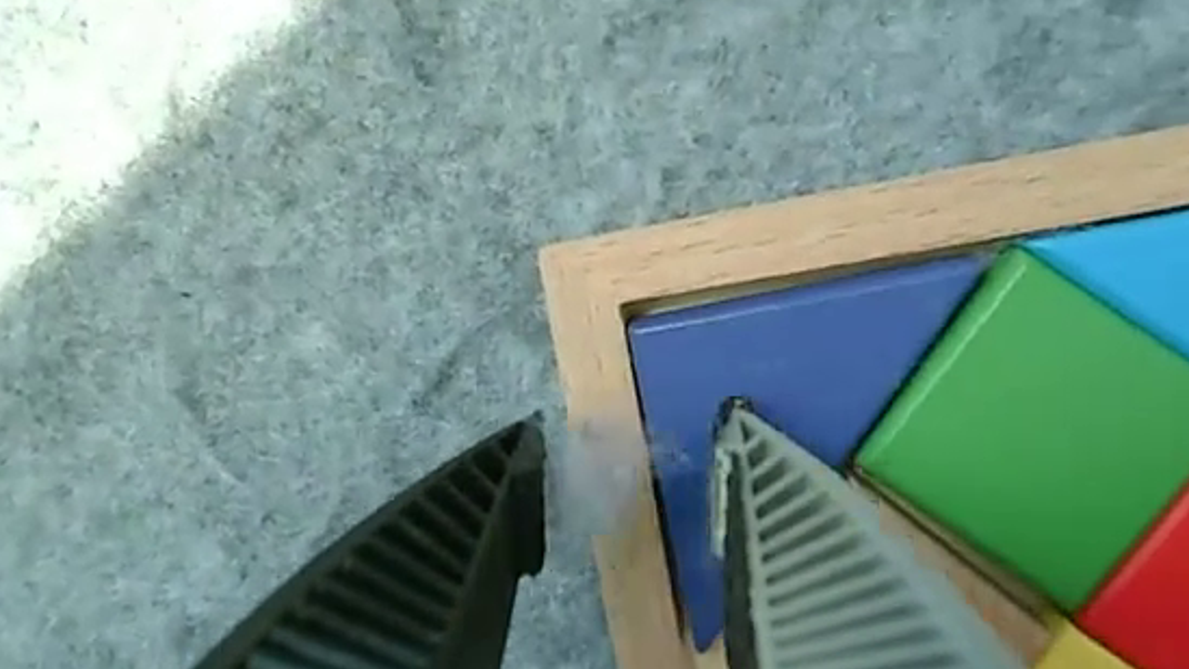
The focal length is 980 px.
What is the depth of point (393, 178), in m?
0.14
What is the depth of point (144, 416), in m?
0.15
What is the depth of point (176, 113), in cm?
14.8
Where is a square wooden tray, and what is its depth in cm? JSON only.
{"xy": [605, 280], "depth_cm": 13.4}
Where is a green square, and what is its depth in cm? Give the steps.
Position in the image: (1047, 427)
Edge pixels: (932, 351), (1160, 508)
Apparent span = sqrt((1160 - 932)^2 + (508 - 351)^2) = 277 px
True span ≈ 3.5 cm
Depth = focal length * true span / apparent span = 980 * 3.5 / 277 = 12.4 cm
